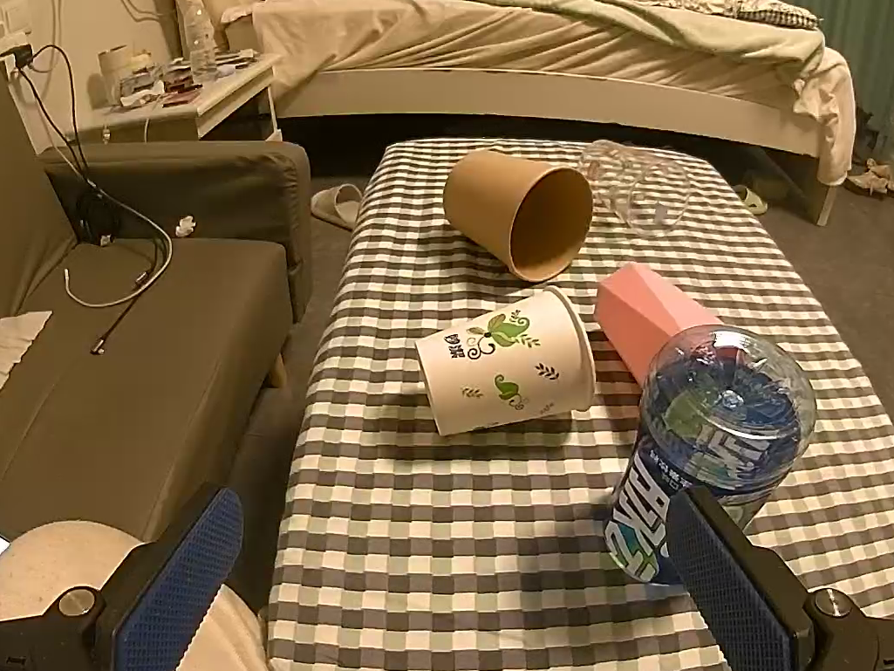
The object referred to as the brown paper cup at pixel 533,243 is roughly 12 cm long.
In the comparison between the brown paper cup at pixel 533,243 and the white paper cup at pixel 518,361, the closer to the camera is the white paper cup.
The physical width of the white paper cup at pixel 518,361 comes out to 6 cm.
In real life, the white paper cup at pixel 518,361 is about 8 cm long.
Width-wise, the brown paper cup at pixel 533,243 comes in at 8 cm.
